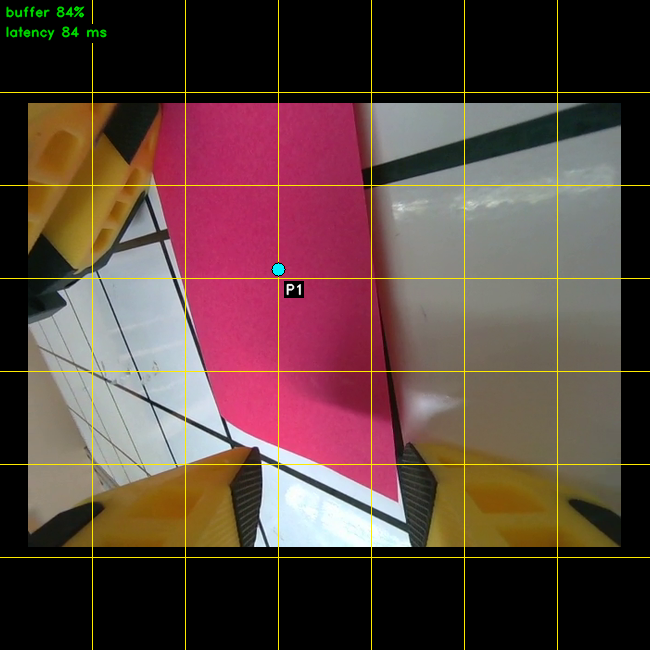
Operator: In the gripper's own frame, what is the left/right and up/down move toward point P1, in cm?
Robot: Left 2 centimeters, up 4 centimeters.
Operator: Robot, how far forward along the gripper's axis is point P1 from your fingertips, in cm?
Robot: About 3 centimeters.
